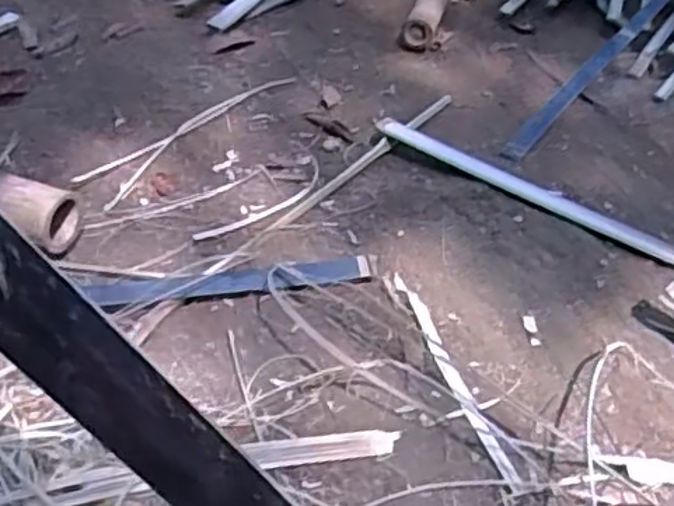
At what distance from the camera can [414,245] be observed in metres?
1.008

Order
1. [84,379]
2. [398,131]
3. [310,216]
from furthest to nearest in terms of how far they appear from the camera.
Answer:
[398,131] > [310,216] > [84,379]

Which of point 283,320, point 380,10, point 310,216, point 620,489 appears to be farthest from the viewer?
point 380,10

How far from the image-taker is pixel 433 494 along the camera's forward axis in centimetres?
74.5

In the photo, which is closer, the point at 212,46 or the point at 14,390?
the point at 14,390

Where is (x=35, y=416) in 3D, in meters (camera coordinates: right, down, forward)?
(-0.286, 0.155, 0.770)

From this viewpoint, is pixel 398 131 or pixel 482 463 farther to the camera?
pixel 398 131

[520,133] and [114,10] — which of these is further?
[114,10]

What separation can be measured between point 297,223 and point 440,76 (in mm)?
515

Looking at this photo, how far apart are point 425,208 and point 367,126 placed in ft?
0.772

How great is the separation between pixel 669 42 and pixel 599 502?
1116mm

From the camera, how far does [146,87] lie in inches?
51.40

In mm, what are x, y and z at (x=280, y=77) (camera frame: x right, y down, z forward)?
(-97, -303, 1359)

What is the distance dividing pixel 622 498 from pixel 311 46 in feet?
3.246

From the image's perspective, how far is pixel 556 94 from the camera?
4.440 ft

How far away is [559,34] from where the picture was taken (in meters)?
1.590

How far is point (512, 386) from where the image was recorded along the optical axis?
854 millimetres

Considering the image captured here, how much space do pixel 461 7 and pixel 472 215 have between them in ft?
2.525

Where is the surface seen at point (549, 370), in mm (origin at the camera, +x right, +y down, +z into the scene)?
(234, 129, 869)

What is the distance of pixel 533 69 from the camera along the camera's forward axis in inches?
58.45

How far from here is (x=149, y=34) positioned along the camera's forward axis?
147.1 centimetres

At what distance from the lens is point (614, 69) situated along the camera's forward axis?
1.461 meters

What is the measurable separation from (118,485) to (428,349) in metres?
0.345
